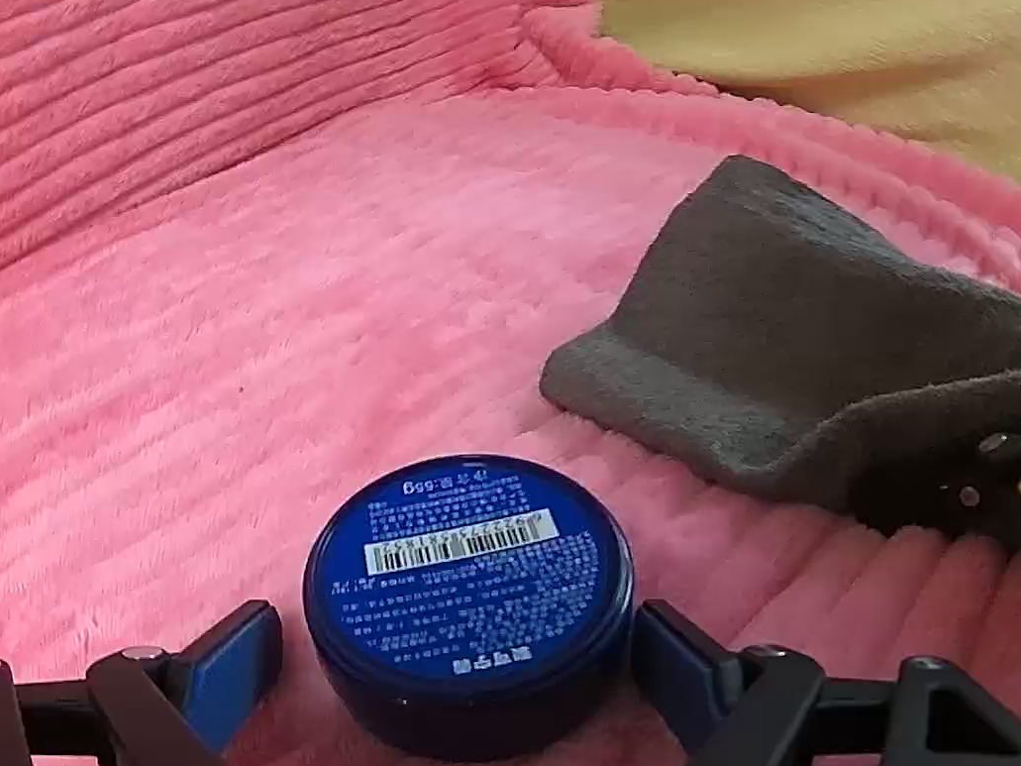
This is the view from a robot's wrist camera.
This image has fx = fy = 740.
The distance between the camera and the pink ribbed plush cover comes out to 290 mm.
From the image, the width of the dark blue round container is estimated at 59 mm.
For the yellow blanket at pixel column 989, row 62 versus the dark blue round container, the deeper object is the yellow blanket.
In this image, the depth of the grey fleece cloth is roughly 198 mm.
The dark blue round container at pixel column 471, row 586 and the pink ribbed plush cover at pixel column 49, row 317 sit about 260 mm from each other.
